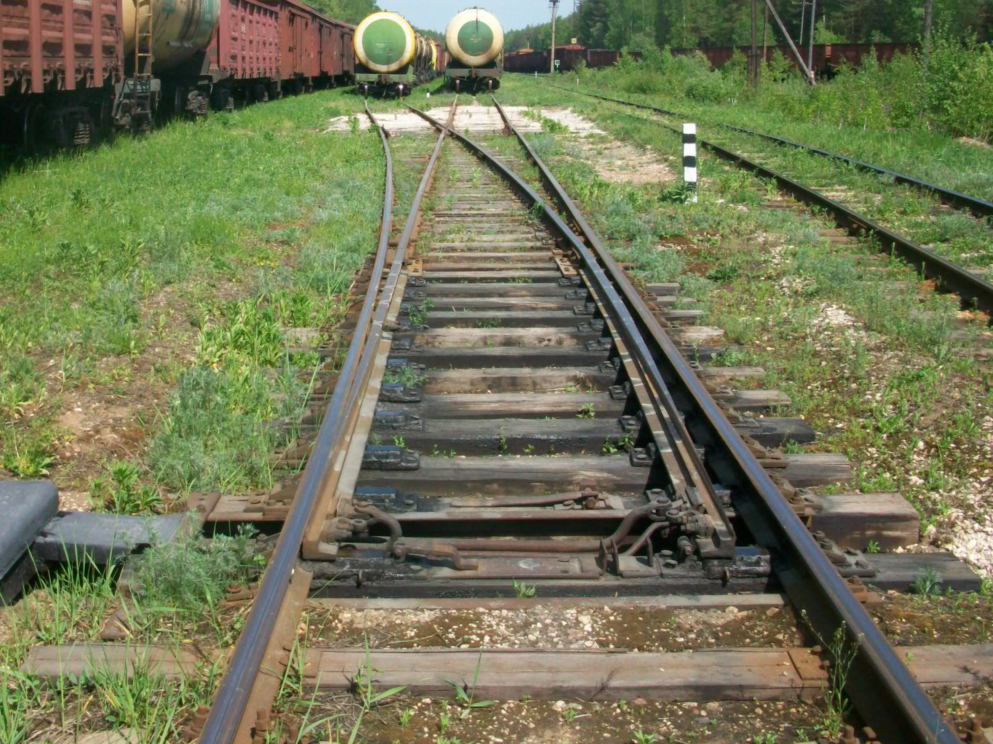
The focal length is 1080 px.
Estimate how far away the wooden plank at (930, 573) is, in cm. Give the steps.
Edges: (864, 579), (981, 578)
Real size ≈ 38.3 cm
Size in the image = √((981 − 864)² + (579 − 578)²) = 117 px
Distance from the camera = focal length × real size / size in the image = 1080 × 38.3 / 117 = 353.5 cm
